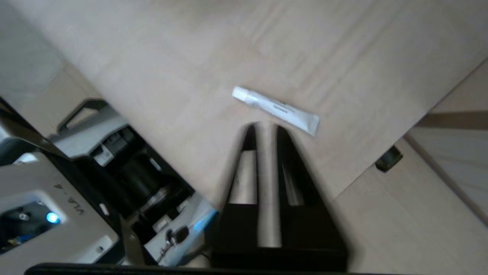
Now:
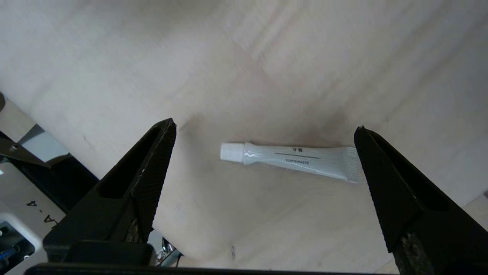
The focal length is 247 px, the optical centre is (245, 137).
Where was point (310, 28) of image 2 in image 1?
[288, 24]
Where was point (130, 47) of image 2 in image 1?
[175, 35]
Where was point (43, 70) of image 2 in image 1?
[115, 50]
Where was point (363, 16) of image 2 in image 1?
[320, 17]
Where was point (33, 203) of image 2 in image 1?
[59, 186]
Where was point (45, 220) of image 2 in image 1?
[69, 201]
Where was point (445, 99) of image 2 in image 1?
[374, 68]
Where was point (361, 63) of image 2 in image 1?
[320, 46]
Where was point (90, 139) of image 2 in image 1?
[141, 96]
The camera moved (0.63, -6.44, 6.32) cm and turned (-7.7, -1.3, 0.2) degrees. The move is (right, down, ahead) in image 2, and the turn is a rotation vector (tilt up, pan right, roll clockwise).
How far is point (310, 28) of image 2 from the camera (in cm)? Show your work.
Same point in image 1: (288, 24)
Lens distortion: small
Corrected for the turn = (288, 24) rotated by (7.7, 1.3, -0.2) degrees = (297, -20)
Parallax in y = -20 − 28 = -48 px
Pixels from centre = -20 − 137 = -157 px
Depth = (focal length × move down − pixels from centre × move ahead) ÷ parallax = (247 × (-6.44) − (-157) × 6.32) ÷ (-48) = (-1590.68 − (-992.24)) ÷ (-48) = -598.44 ÷ (-48) = 12.5 cm
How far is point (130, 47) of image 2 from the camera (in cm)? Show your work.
Same point in image 1: (175, 35)
Lens distortion: small
Corrected for the turn = (175, 35) rotated by (7.7, 1.3, -0.2) degrees = (176, -5)
Parallax in y = -5 − 47 = -52 px
Pixels from centre = -5 − 137 = -142 px
Depth = (focal length × move down − pixels from centre × move ahead) ÷ parallax = (247 × (-6.44) − (-142) × 6.32) ÷ (-52) = (-1590.68 − (-897.44)) ÷ (-52) = -693.24 ÷ (-52) = 13.3 cm
